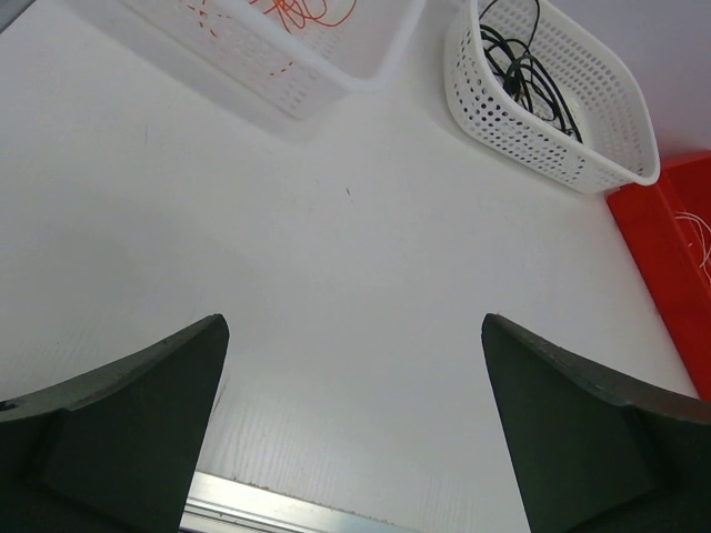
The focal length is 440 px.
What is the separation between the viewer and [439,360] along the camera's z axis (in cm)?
42.4

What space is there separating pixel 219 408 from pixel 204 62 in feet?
1.001

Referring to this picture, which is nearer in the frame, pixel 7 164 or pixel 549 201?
pixel 7 164

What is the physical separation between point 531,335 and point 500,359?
16 millimetres

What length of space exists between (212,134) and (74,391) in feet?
1.106

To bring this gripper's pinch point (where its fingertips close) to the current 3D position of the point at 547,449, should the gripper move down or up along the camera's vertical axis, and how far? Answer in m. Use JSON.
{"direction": "down", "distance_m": 0.023}

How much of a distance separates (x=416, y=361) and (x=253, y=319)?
15.8cm

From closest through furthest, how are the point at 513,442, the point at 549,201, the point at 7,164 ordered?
the point at 513,442 < the point at 7,164 < the point at 549,201

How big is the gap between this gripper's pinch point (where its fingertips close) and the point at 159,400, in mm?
68

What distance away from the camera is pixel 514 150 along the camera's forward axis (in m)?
0.557

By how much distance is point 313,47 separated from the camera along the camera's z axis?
18.16 inches

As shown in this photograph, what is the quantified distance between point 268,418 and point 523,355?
25.9cm

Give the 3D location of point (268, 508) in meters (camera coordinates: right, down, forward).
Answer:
(-0.065, 0.168, 0.310)

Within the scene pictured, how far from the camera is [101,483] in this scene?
7.8 cm

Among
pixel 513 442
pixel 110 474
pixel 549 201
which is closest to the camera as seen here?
pixel 110 474

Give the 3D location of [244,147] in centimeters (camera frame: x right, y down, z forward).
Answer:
(-10.2, -11.4, 39.1)

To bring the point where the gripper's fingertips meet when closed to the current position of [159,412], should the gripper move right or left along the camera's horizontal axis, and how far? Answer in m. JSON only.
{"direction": "left", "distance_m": 0.044}

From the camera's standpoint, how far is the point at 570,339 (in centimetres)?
53.2

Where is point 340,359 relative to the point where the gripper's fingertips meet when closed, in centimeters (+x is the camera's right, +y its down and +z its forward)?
(-1.4, 5.6, 22.4)

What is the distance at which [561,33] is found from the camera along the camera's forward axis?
0.630 m

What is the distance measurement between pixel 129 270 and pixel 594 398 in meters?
0.315

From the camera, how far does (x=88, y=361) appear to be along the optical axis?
11.23 inches

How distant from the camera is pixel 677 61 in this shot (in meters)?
0.657

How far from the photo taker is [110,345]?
0.294 meters

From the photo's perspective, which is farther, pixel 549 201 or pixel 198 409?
pixel 549 201

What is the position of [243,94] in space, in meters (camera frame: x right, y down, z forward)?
(-0.108, -0.168, 0.407)
